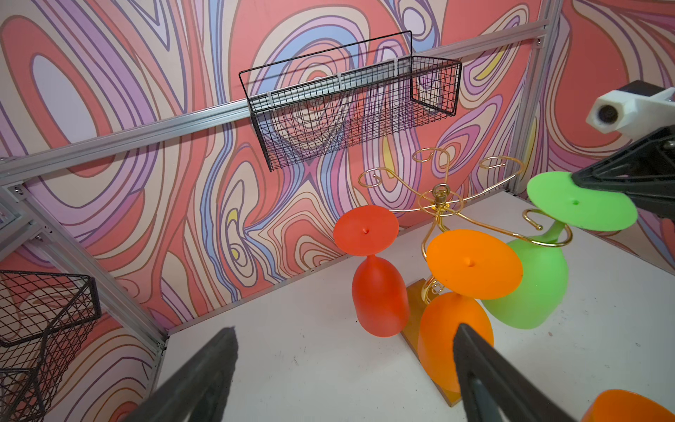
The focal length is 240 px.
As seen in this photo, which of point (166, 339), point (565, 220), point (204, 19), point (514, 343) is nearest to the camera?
point (565, 220)

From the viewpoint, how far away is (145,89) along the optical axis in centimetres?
43.1

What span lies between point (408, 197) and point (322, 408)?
21.78 inches

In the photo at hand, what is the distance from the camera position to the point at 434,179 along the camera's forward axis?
75.5 centimetres

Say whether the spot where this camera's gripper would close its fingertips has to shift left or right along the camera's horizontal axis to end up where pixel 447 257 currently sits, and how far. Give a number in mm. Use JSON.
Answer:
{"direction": "right", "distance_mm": 102}

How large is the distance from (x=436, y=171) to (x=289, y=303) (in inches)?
22.51

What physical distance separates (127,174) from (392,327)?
1.863ft

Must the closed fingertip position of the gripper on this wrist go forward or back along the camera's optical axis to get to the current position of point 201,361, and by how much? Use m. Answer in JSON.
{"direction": "back", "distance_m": 0.020}

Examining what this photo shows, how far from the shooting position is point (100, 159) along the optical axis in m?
0.450

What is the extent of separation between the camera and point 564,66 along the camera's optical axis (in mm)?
616

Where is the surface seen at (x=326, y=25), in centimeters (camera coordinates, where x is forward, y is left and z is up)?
(48.8, 2.8, 35.2)

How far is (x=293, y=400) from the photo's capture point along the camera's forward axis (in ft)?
1.491

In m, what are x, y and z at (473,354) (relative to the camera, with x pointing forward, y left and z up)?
(0.080, -0.045, -0.047)

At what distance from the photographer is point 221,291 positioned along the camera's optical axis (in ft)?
2.178

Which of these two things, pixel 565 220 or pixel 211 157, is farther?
pixel 211 157

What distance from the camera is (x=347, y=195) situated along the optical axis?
0.676 m

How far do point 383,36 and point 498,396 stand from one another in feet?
2.040

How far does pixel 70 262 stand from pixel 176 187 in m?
0.242

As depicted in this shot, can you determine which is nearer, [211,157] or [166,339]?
[211,157]

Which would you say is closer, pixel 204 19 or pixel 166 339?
pixel 204 19

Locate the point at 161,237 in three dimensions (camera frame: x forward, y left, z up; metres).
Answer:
(0.551, 0.418, -0.066)

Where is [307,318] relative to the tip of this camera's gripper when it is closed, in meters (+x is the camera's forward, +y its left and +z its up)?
(0.492, 0.079, -0.207)

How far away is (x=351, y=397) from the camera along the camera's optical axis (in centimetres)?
43.9

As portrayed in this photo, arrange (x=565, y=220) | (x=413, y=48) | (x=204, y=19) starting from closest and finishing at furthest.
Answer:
(x=565, y=220) < (x=204, y=19) < (x=413, y=48)

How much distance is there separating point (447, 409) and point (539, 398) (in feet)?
1.493

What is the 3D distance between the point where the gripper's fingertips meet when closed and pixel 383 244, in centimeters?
16.6

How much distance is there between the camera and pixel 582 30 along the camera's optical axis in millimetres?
562
